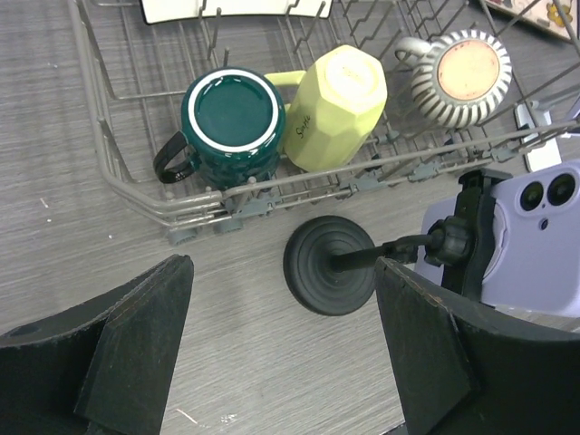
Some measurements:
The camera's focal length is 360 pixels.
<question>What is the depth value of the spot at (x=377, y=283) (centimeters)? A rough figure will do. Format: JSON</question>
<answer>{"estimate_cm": 14}</answer>
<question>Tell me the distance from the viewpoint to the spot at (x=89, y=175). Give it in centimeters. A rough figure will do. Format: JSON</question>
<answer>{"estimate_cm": 35}</answer>
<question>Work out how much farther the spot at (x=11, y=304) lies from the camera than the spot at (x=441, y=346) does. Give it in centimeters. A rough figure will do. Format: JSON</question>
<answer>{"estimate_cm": 22}</answer>
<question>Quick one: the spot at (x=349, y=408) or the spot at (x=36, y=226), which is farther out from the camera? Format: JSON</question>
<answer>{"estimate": "spot at (x=349, y=408)"}</answer>
